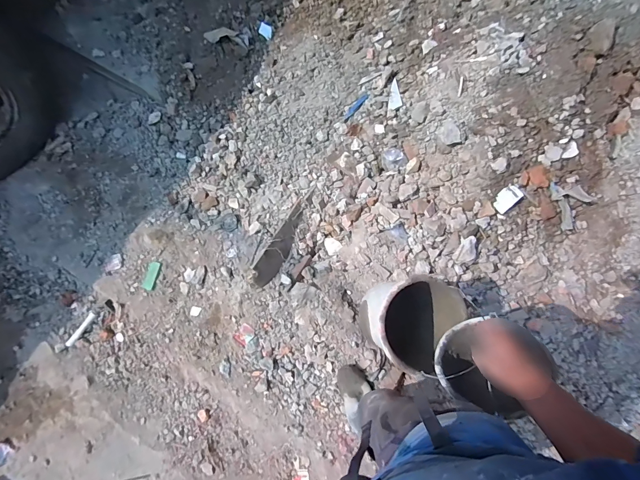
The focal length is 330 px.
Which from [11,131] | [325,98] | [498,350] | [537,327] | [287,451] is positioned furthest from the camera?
[11,131]

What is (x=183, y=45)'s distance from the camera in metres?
1.59

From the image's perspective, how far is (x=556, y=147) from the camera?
102.5 centimetres

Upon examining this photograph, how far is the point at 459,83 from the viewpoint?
1.17 meters

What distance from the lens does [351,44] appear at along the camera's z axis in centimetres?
144.4

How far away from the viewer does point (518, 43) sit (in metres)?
1.13

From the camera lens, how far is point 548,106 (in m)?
1.04

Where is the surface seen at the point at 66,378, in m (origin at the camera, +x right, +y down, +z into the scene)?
(-1.087, 0.597, 1.453)

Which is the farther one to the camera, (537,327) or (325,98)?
(325,98)

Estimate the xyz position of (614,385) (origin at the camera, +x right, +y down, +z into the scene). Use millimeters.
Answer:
(1041, 513, 1128)

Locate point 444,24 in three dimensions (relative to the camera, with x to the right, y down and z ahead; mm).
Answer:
(521, -900, 1354)

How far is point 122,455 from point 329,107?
1.69 meters

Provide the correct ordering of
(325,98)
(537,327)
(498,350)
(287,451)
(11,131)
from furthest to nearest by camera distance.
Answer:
(11,131) → (325,98) → (287,451) → (537,327) → (498,350)

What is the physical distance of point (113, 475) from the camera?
1.36 metres

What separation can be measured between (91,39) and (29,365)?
1598mm

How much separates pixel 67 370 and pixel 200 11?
68.69 inches

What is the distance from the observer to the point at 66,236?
5.214 feet

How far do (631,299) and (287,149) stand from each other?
1.41 meters

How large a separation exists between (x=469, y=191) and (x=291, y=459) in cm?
120.4

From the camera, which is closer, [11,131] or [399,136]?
[399,136]

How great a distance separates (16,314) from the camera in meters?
1.57

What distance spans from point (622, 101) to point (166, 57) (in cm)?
189.3

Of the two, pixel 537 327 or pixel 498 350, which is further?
pixel 537 327
